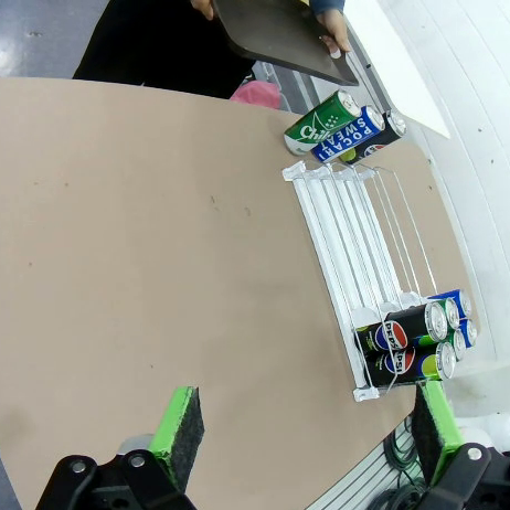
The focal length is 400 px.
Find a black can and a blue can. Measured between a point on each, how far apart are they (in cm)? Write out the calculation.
Black can: at (426, 319), depth ≈ 50.1 cm
Blue can: at (460, 297), depth ≈ 62.5 cm
Difference across the image ≈ 12.9 cm
Depth difference = 62.5 − 50.1 = 12.4 cm
Total distance = √(difference across the image² + depth difference²) = √(12.9² + 12.4²) = 17.9 cm
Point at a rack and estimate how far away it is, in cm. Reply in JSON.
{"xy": [335, 199], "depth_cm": 67.8}
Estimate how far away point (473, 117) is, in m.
1.695
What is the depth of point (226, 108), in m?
0.573
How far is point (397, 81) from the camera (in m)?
1.195
